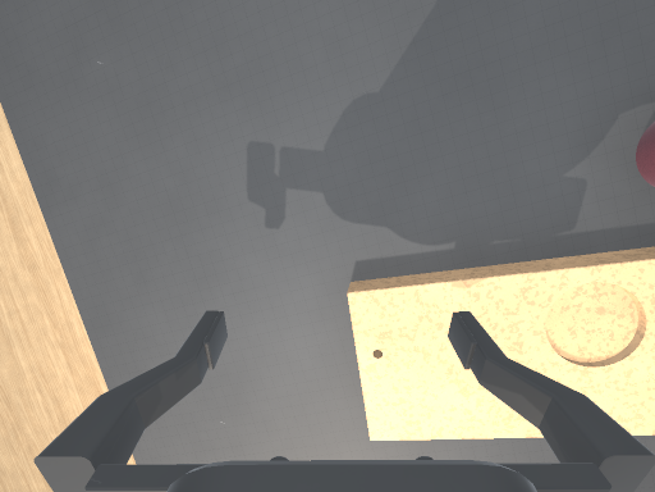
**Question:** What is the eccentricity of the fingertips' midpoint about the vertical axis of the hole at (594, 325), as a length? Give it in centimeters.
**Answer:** 13

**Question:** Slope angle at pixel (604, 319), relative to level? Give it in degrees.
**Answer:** 0

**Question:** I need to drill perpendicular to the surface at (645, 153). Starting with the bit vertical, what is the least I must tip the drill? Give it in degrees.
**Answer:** 79

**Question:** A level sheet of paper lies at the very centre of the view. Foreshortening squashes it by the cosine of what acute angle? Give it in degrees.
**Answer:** 12

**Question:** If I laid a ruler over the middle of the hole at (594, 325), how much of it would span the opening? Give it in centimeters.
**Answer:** 5

